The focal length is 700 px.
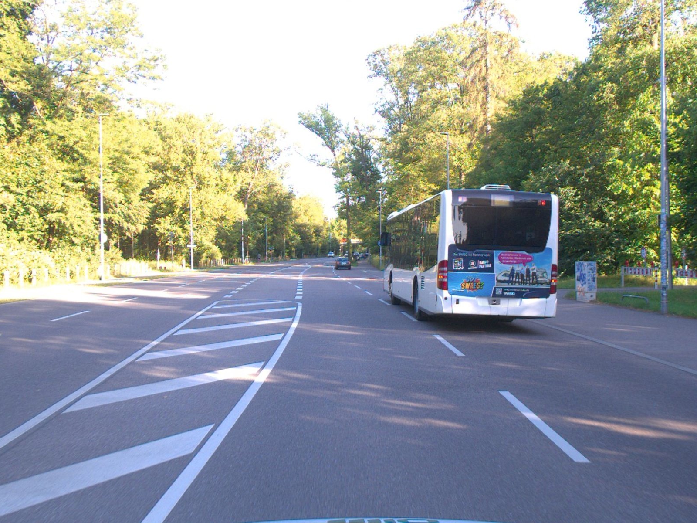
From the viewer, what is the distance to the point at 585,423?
21.9ft

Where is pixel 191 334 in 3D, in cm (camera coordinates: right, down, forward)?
(-299, 133, 1338)

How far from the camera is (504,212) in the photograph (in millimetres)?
13659

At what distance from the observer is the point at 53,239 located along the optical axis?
157 feet

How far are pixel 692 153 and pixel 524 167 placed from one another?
91.5 feet

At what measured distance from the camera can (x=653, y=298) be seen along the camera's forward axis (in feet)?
78.8

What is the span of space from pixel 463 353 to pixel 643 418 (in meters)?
4.65

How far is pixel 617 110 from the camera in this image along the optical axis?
1612 inches

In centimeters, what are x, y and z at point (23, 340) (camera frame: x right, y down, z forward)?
(-560, 129, 1210)

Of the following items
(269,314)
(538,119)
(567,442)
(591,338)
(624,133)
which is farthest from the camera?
(538,119)

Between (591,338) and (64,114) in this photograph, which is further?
(64,114)

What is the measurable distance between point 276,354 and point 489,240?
16.4ft

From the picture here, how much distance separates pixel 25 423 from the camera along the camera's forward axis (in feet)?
20.8

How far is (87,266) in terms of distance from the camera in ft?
143

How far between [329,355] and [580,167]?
121ft

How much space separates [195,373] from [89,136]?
40.8 meters

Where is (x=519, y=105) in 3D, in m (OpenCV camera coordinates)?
(13.66, -11.83, 56.11)

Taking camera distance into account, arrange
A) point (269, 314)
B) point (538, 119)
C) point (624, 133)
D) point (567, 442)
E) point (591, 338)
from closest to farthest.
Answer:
point (567, 442), point (591, 338), point (269, 314), point (624, 133), point (538, 119)

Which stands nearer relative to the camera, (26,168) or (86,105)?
(26,168)

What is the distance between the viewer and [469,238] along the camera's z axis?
13646mm

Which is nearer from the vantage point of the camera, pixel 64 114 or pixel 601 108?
pixel 601 108

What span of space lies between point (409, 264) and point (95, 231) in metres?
40.0

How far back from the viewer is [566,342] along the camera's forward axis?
43.1 feet
